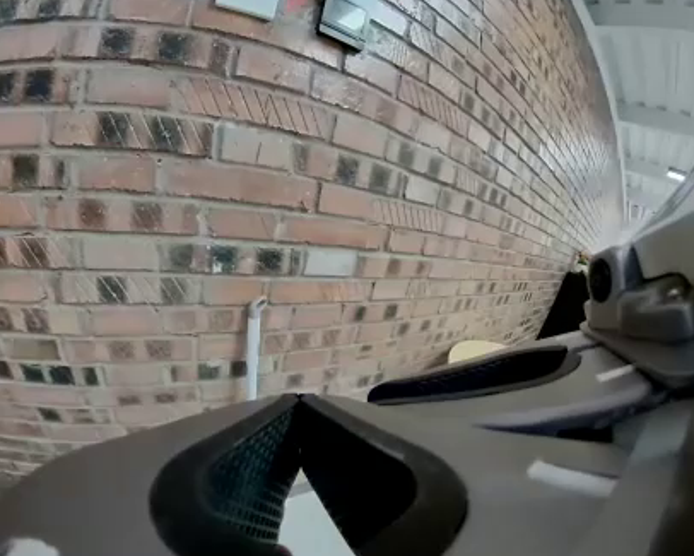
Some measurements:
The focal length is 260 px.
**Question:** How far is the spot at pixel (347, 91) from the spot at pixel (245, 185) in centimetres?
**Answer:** 24cm

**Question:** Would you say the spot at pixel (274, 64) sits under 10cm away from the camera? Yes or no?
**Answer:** no

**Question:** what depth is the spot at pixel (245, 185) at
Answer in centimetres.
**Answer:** 36cm

